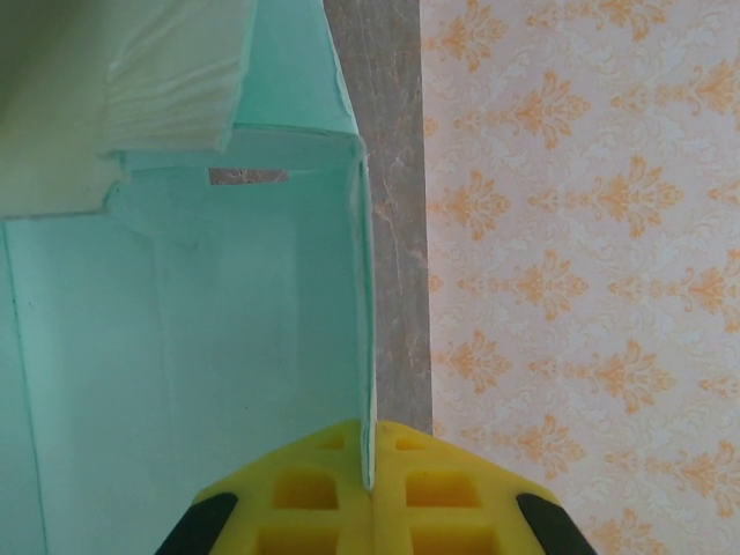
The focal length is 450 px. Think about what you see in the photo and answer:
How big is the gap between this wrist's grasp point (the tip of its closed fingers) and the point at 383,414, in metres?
0.24

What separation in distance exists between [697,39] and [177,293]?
1.223 feet

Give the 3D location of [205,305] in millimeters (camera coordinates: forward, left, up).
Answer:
(143, 54, -10)

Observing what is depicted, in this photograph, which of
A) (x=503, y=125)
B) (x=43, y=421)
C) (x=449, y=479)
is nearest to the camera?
(x=449, y=479)

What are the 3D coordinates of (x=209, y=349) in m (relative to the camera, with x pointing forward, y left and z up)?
(0.144, 0.053, -0.024)

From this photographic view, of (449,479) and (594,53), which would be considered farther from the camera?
(594,53)

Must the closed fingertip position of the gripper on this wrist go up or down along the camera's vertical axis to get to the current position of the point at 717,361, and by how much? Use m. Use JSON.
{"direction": "down", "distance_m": 0.029}

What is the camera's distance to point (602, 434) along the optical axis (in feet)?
1.22

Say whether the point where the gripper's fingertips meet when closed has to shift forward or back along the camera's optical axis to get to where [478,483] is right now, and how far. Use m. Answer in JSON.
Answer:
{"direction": "back", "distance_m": 0.026}

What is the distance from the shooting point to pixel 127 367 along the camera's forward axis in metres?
0.14

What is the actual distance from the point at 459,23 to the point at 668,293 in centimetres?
27.6

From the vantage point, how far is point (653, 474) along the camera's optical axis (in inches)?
14.11

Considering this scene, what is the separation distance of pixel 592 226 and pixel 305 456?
13.50 inches

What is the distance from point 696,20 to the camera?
31.0cm

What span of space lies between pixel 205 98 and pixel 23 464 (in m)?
0.13

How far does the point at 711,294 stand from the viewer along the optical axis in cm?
32.6

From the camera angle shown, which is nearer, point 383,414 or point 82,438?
point 82,438

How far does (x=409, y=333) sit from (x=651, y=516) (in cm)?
24.6

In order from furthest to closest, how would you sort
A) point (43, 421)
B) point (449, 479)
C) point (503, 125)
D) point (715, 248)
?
point (503, 125) > point (715, 248) > point (43, 421) > point (449, 479)

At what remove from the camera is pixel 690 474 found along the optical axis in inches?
13.63

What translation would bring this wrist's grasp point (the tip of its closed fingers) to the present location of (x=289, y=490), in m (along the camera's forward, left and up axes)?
(-0.022, 0.014, 0.001)

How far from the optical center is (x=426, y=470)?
0.233 feet

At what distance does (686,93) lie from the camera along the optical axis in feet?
1.04

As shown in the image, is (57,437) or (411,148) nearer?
(57,437)

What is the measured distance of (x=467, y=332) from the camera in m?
0.41

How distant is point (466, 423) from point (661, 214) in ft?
0.80

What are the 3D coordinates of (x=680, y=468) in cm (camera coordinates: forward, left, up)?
(34.9, -23.9, -15.2)
